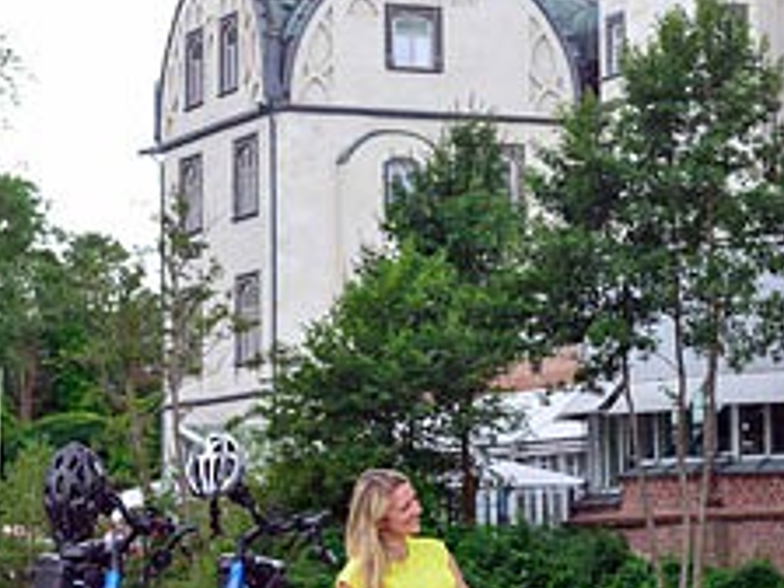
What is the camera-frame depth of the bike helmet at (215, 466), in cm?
1278.9
